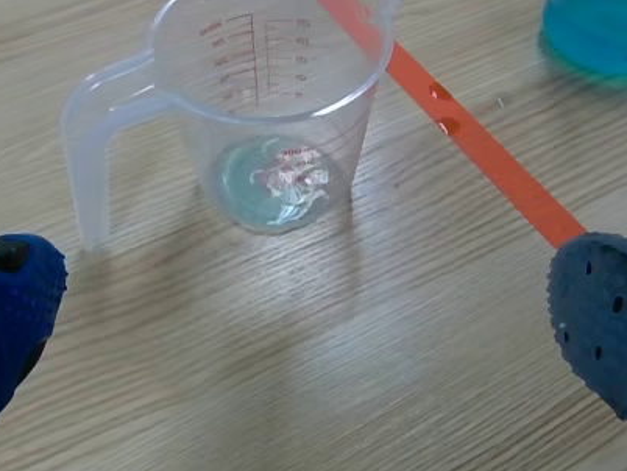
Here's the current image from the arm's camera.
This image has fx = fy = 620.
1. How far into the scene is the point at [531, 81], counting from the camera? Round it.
14 inches.
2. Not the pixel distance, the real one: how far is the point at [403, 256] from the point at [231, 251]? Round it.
3 inches.
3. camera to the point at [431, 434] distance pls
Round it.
9 inches.
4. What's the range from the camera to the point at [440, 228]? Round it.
11 inches.
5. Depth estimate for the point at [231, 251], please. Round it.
11 inches.
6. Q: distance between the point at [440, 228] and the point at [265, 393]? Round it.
4 inches.
